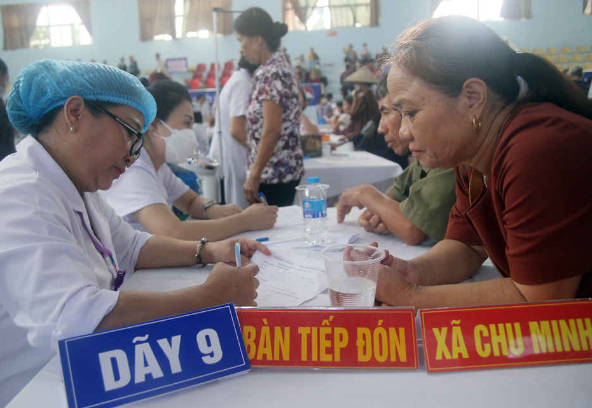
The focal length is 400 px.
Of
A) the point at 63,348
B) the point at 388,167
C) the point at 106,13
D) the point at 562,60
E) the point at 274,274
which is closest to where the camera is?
the point at 63,348

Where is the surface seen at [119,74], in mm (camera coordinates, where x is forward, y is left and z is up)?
(1020, 451, 330)

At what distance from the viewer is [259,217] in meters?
1.69

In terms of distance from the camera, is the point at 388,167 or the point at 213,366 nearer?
the point at 213,366

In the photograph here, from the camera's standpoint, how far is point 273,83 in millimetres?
2428

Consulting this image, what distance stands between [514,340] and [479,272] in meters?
0.52

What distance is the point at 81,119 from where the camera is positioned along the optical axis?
951mm

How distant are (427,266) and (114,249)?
3.24 ft

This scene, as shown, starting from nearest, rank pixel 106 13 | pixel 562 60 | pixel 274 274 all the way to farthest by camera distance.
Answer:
pixel 274 274 < pixel 562 60 < pixel 106 13

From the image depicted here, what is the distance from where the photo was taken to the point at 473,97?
0.89m

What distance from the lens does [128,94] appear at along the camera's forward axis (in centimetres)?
103

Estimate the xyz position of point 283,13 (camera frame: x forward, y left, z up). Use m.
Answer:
(11.69, 0.37, 5.59)

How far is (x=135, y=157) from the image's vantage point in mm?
1111

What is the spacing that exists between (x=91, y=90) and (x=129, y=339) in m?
0.61

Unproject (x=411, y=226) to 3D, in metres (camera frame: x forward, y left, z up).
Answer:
(1.44, -0.41, -0.08)

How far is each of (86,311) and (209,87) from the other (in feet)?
39.6

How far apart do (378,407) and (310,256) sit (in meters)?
0.75

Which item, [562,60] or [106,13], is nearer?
[562,60]

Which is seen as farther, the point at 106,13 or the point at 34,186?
the point at 106,13

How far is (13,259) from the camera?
2.37 feet

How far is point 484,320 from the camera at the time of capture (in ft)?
2.36

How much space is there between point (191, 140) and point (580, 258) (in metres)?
1.65

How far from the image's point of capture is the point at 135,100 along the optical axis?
1063 mm
